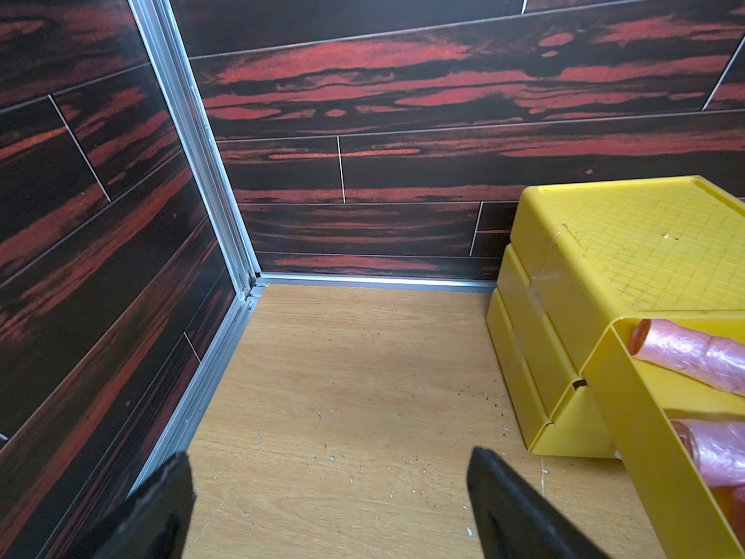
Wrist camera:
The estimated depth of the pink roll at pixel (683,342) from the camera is 24 centimetres.
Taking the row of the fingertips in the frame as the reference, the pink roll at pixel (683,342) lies above it.
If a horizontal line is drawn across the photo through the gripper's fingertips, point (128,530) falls below it.
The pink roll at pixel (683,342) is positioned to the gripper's right.
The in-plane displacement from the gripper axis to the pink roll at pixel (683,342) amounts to 28 centimetres right and 6 centimetres down.
